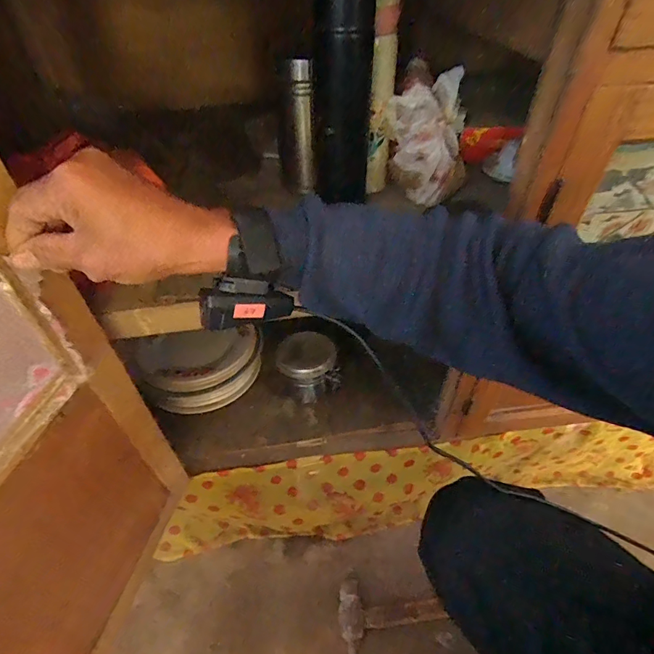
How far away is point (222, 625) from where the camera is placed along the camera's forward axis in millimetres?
674

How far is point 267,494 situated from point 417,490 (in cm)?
24.7

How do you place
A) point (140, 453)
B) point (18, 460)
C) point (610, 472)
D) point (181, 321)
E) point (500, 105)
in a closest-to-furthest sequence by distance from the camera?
1. point (18, 460)
2. point (181, 321)
3. point (140, 453)
4. point (500, 105)
5. point (610, 472)

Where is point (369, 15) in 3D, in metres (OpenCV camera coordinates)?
(0.042, -0.304, 0.398)

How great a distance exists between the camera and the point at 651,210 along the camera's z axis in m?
0.402

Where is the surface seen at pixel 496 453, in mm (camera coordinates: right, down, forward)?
(286, 213, 689)

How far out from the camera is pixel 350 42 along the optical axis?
406 mm

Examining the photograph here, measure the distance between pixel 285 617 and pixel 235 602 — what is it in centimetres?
8.9

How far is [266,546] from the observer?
75.3 centimetres

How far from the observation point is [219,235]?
0.268 metres

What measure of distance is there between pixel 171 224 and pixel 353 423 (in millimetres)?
504

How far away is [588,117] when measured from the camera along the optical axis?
12.45 inches

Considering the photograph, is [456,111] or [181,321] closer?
[181,321]

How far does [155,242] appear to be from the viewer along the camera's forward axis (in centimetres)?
26.0

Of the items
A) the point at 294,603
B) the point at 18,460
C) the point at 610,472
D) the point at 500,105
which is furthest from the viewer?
the point at 610,472

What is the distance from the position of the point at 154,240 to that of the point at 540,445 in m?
0.705

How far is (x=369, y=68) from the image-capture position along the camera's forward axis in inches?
16.65

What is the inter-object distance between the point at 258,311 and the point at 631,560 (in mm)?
488

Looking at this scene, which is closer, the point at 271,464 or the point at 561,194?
the point at 561,194

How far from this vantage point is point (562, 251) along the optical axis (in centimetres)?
27.9

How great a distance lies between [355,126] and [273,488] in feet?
1.760

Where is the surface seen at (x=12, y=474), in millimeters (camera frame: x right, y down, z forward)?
(-240, 112, 311)
